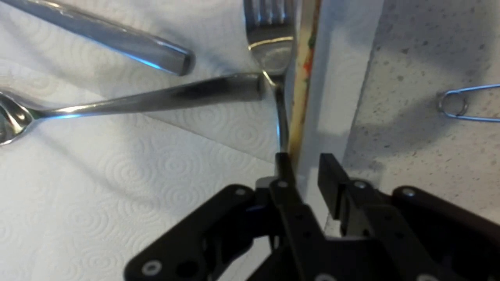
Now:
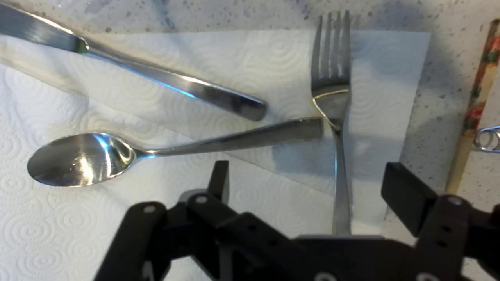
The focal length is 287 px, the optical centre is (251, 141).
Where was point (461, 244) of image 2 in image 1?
on the gripper
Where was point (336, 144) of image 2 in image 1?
[277, 107]
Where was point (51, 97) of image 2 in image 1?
out of view
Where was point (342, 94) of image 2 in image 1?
[285, 43]
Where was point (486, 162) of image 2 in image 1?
[448, 129]
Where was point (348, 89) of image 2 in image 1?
[293, 36]
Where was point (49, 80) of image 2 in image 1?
out of view
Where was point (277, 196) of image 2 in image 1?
[215, 165]
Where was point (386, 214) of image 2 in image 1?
hidden
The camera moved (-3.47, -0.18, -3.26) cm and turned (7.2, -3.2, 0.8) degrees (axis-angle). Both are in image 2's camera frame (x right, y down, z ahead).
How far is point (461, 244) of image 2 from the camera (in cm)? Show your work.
Match in image 1: it moves with the camera, so can't triangulate
Depth ~ 8.5 cm
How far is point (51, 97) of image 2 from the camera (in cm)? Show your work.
Match in image 1: out of view, so can't triangulate
Depth ~ 19.1 cm
